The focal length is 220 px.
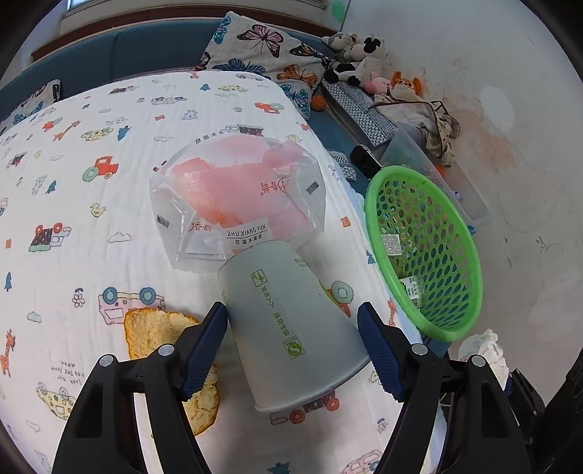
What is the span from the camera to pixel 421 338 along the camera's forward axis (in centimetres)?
19.5

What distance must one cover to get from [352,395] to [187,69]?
1.198 meters

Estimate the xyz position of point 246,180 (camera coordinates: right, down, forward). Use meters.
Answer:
(-0.032, -0.049, 0.157)

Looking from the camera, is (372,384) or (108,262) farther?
(372,384)

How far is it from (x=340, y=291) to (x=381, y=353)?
0.340 ft

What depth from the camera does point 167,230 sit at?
0.142 m

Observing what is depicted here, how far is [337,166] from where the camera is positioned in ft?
0.899

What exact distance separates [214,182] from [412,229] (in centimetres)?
39.8

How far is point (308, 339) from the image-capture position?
0.318 feet

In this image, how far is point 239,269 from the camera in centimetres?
12.6

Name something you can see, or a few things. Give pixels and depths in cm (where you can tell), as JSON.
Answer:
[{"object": "yellow peel", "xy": [160, 328], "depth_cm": 11.2}, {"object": "bed", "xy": [91, 219]}, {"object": "paper cup", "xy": [292, 328], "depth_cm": 10.1}]

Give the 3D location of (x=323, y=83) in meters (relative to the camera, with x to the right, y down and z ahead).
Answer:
(0.172, -0.868, 0.941)

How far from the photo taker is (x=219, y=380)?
0.123m

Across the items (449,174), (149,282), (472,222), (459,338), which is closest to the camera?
(149,282)

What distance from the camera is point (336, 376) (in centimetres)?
8.5

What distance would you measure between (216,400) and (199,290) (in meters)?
0.076

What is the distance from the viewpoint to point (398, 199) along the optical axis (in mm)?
366

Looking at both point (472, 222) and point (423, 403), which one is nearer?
point (423, 403)
